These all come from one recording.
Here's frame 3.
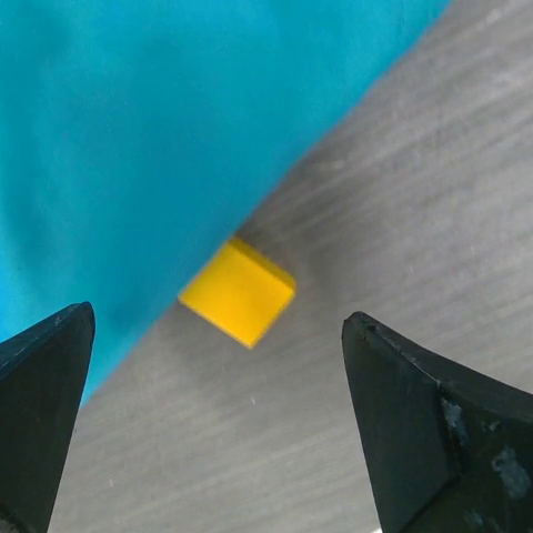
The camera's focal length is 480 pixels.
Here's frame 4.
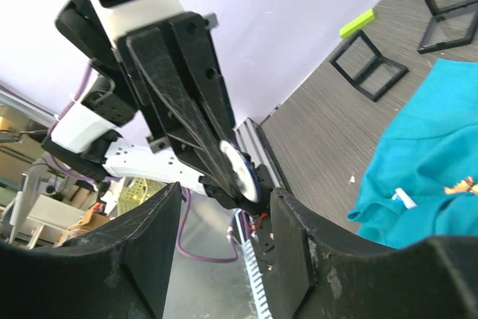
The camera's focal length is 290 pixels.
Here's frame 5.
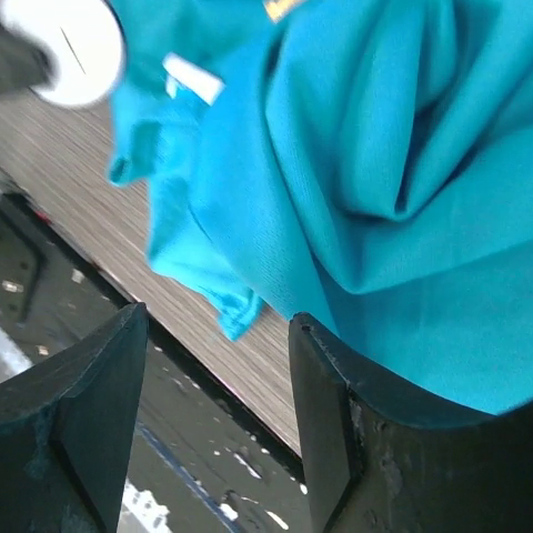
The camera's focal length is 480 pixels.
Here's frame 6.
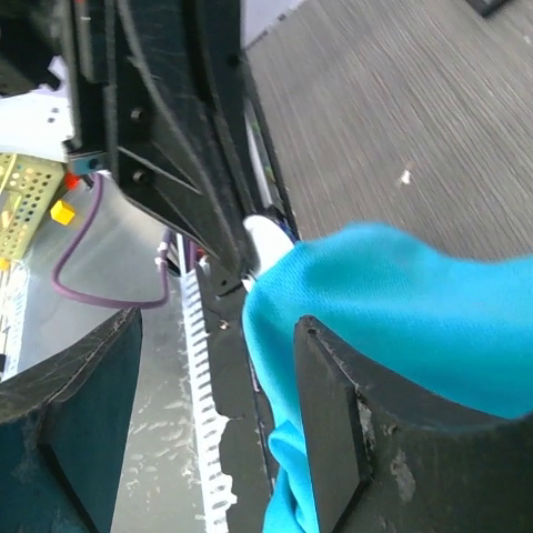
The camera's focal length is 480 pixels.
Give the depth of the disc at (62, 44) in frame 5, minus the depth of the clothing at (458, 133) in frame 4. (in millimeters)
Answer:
-175 millimeters
